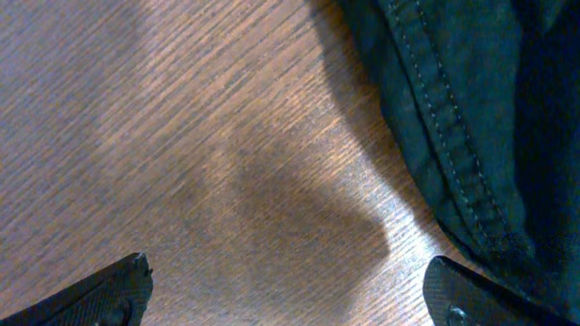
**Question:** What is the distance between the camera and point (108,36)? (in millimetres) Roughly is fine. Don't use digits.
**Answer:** one hundred twenty millimetres

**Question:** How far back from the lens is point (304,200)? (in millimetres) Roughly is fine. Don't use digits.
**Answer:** one hundred eighteen millimetres

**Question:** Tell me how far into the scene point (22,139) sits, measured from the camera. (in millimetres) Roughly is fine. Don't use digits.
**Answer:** one hundred twenty-four millimetres

